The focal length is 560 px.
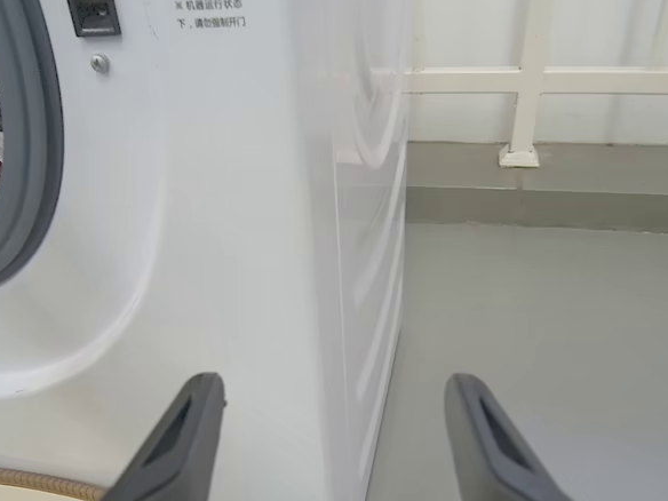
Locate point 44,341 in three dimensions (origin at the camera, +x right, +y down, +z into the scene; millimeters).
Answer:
(-199, 61, 372)

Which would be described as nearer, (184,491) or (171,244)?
(184,491)

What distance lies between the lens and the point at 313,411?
0.329 metres

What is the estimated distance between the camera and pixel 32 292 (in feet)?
1.163

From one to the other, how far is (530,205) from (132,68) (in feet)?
2.989

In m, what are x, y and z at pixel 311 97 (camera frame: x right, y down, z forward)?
(-0.010, -0.066, 0.261)

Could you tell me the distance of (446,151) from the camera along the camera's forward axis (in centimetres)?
123.6

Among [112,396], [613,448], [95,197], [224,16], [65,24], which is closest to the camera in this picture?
[224,16]

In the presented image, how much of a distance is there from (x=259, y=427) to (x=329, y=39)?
22.5 centimetres

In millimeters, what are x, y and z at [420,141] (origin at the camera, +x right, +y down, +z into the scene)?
(183, -231, 1267)

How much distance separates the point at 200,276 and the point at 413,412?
1.458ft

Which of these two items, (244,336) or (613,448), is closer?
(244,336)

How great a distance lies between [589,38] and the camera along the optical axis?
1.102m

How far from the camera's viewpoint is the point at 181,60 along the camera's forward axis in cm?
24.6

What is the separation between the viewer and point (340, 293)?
0.332 meters

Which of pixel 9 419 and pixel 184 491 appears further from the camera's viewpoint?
pixel 9 419

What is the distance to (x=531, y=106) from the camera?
112.5cm

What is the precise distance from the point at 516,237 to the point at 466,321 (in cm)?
28.9

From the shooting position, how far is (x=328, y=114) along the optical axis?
28.9 cm

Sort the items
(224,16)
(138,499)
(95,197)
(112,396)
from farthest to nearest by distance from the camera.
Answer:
(112,396), (95,197), (224,16), (138,499)

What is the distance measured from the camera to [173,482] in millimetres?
75

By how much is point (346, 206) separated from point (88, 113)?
14.5cm

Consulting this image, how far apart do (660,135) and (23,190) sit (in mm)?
1227
